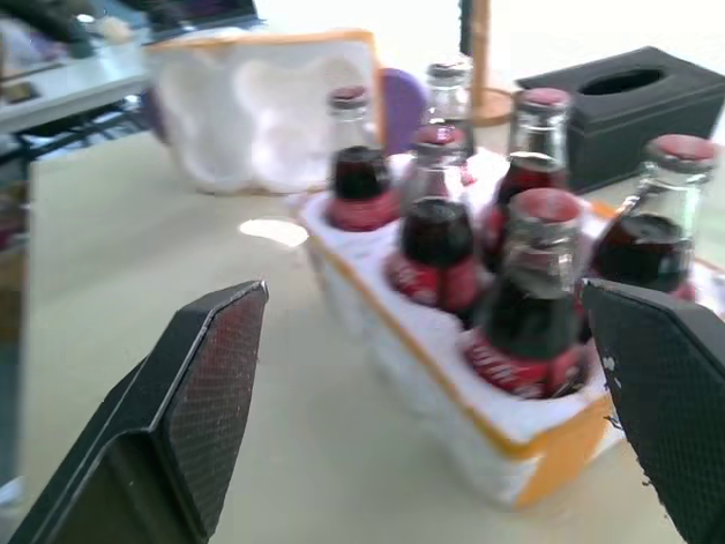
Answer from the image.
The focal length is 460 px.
If you measured straight from the bottles @ 517,296 to the spot at pixel 652,422 with a ruler, what would you get (centimetres)? Round it.
Answer:
13cm
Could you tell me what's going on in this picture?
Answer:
Two dark gripper fingers reach over a table towards a white foam box with orange tape that holds six glass bottles of dark drink, with a white foam piece and a tissue box behind it.
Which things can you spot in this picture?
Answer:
Bottles, a foam box and its lid, a black tissue box, gripper fingers, a table
Distance from camera: which is greater, the spot at pixel 547,314 or the spot at pixel 264,161?
Answer:
the spot at pixel 264,161
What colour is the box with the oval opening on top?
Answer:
Black
